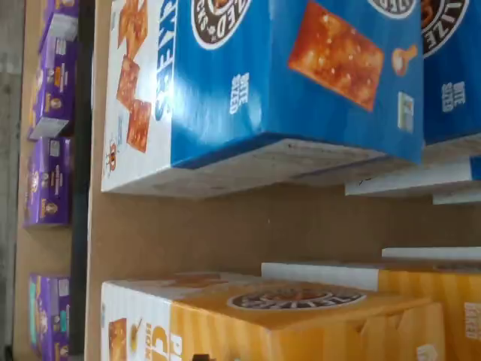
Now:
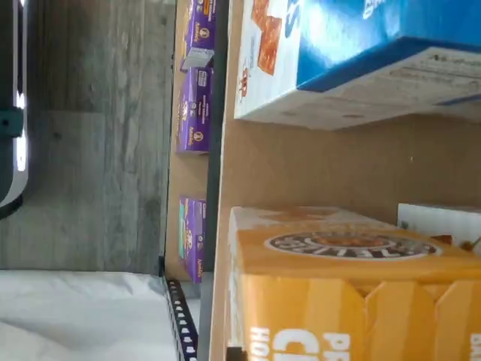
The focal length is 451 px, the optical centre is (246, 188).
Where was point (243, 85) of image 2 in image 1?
[111, 159]
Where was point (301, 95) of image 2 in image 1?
[175, 172]
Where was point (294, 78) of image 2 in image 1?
[168, 157]
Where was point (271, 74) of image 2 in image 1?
[143, 151]
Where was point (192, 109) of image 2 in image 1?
[44, 180]
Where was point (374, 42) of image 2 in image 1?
[240, 134]
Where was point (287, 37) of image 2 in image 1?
[158, 120]
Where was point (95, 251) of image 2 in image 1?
out of view
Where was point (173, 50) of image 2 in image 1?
[19, 119]
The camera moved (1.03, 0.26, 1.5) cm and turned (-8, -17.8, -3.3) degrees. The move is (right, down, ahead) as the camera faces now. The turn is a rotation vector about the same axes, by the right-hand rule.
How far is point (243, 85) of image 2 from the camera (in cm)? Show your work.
Match in image 1: (111, 159)
Lens distortion: small
Without the rotation = (111, 159) rotated by (8, 17.8, 3.3) degrees = (258, 93)
Disparity in x = 258 - 243 = 15 px
Pixels from centre = 258 - 246 = 12 px
Depth = (focal length * move right - pixels from centre * move ahead) / disparity = (451 * 1.03 - 12 * 1.5) / 15 = (464.53 - 18) / 15 = 446.53 / 15 = 29.8 cm
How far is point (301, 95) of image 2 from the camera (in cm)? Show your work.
Match in image 1: (175, 172)
Lens distortion: small
Without the rotation = (175, 172) rotated by (8, 17.8, 3.3) degrees = (319, 108)
Disparity in x = 319 - 301 = 18 px
Pixels from centre = 319 - 246 = 73 px
Depth = (focal length * move right - pixels from centre * move ahead) / disparity = (451 * 1.03 - 73 * 1.5) / 18 = (464.53 - 109.5) / 18 = 355.03 / 18 = 19.7 cm
